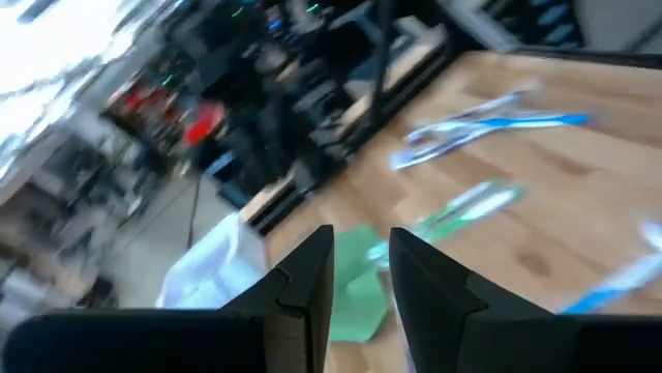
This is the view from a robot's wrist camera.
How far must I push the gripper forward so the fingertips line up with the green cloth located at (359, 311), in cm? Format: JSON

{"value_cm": 23.0}

